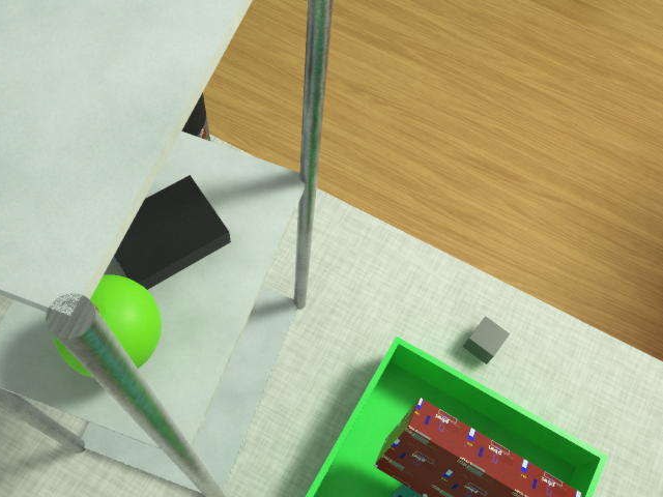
Q: Estimate, in the real 3D scene, the distance from the spot at pixel 175,376 to the spot at pixel 286,422.
A: Around 13.0 in.
Q: Along the viewing direction, how far away is the block near 486,340?
A: Around 34.0 in.
Q: Range to the spot at pixel 175,376?
A: Around 21.3 in.
Q: Find the distance between the block near 486,340 and the box near 170,234.
A: Around 17.6 in.
Q: How far off is the spot at pixel 170,335 from the spot at pixel 366,111?
A: Around 51.4 in.
